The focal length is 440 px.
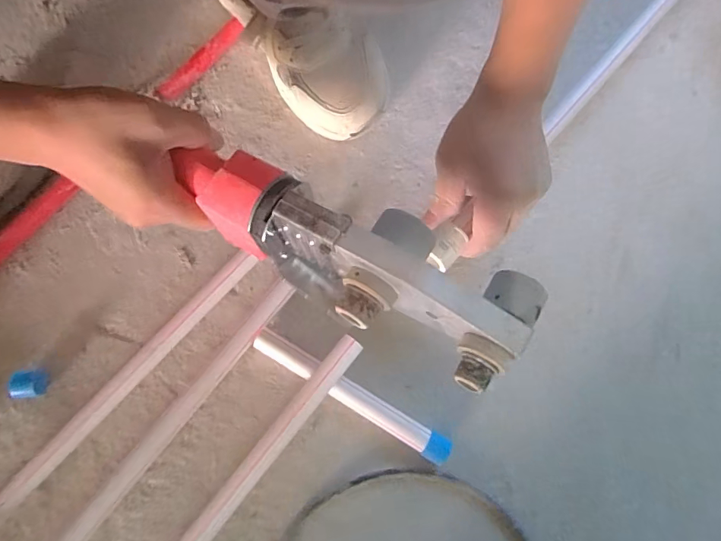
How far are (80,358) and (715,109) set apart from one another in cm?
71.4

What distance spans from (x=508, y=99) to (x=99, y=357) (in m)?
0.426

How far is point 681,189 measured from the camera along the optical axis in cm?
46.1

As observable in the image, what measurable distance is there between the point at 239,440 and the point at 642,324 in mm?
398

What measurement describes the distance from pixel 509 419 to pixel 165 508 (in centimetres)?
31.8

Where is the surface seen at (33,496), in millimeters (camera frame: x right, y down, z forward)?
(-287, 198, 383)

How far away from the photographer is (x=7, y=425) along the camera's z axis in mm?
403

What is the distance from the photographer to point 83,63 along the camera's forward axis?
49.9cm

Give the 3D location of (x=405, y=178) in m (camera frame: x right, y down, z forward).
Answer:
(0.047, -0.097, 0.461)

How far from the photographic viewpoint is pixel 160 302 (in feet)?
1.401

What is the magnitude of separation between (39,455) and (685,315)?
24.23 inches

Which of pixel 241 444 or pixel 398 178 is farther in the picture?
pixel 398 178

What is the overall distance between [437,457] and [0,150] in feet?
1.272

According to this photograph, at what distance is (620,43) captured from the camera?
1.453 feet

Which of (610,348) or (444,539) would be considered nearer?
(444,539)

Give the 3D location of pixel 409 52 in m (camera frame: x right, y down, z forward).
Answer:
(0.056, -0.249, 0.500)

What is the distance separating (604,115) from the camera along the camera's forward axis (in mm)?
474

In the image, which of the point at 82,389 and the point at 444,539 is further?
the point at 82,389

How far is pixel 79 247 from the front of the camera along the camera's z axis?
44.5cm

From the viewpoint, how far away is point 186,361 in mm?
413

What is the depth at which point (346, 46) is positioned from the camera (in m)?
0.432
